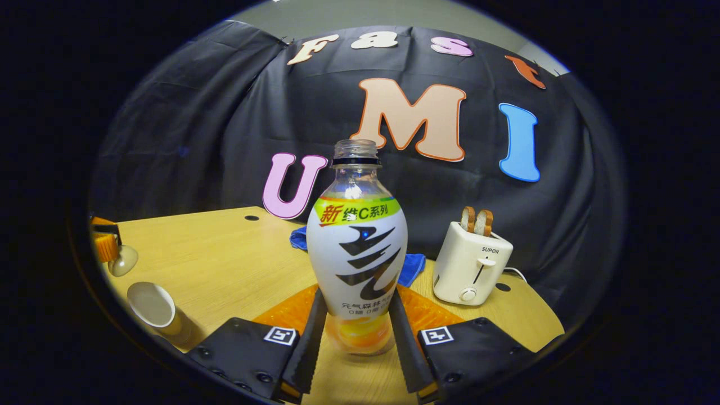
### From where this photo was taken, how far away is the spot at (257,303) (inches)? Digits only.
6.7

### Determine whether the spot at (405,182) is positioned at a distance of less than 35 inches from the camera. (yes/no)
yes

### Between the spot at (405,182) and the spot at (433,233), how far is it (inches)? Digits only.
6.7

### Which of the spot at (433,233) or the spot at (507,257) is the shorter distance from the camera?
spot at (507,257)

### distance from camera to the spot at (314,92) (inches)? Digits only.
20.6

